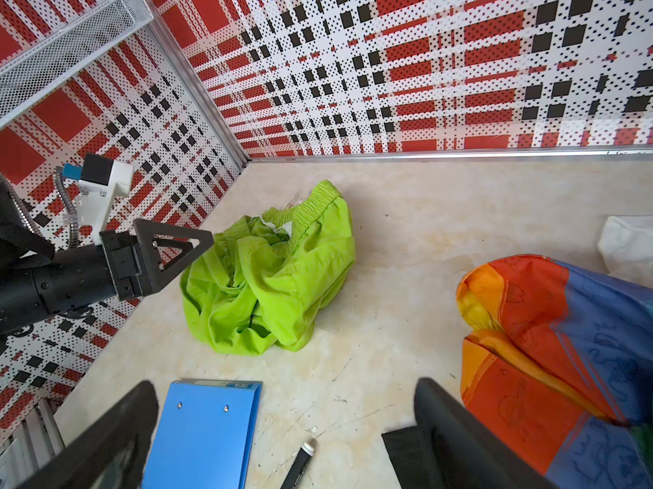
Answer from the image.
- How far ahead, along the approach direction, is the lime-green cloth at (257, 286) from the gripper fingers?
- 22.5 centimeters.
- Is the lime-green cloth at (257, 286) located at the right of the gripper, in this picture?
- No.
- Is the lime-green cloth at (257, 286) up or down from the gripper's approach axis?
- Down.
